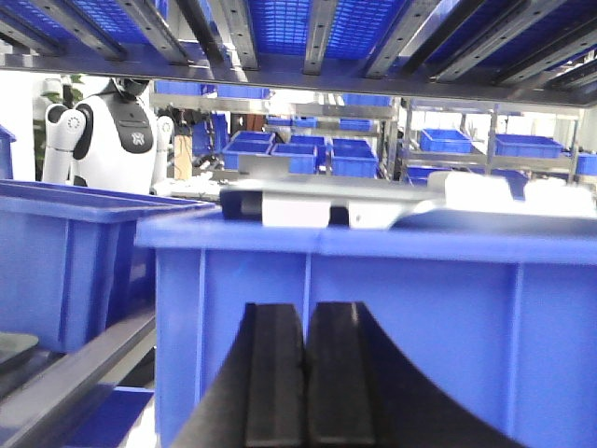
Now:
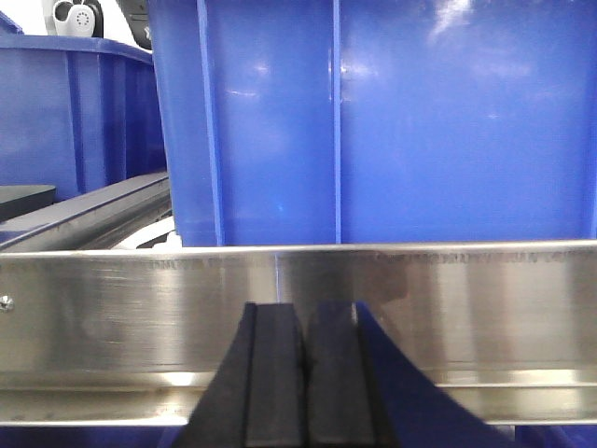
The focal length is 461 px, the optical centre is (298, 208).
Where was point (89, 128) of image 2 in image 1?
[77, 283]
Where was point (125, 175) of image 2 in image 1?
[105, 324]
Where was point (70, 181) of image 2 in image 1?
[51, 330]
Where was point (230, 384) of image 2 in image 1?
on the gripper
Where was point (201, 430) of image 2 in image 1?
on the gripper
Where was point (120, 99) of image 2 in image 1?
[110, 254]
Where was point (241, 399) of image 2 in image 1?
on the gripper
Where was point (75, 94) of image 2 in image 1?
[69, 254]
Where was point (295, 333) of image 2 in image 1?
on the gripper
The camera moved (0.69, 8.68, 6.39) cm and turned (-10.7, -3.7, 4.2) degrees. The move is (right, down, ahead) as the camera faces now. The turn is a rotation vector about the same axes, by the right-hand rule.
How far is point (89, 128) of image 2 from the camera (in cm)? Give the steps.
In image 1: (77, 283)
Lens distortion: small
With the camera's turn undone = (77, 283) rotated by (10.7, 3.7, -4.2) degrees = (118, 210)
Shift in y = 210 - 128 = 82 px
Pixels from centre = 210 - 208 = 2 px
Depth = (focal length * move down - pixels from centre * move ahead) / shift = (461 * 8.68 - 2 * 6.39) / 82 = (4001.48 - 12.78) / 82 = 3988.7 / 82 = 48.6 cm
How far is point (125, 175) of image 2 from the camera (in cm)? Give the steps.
In image 1: (105, 324)
Lens distortion: small
With the camera's turn undone = (105, 324) rotated by (10.7, 3.7, -4.2) degrees = (150, 246)
Shift in y = 246 - 175 = 71 px
Pixels from centre = 246 - 208 = 38 px
Depth = (focal length * move down - pixels from centre * move ahead) / shift = (461 * 8.68 - 38 * 6.39) / 71 = (4001.48 - 242.82) / 71 = 3758.66 / 71 = 52.9 cm
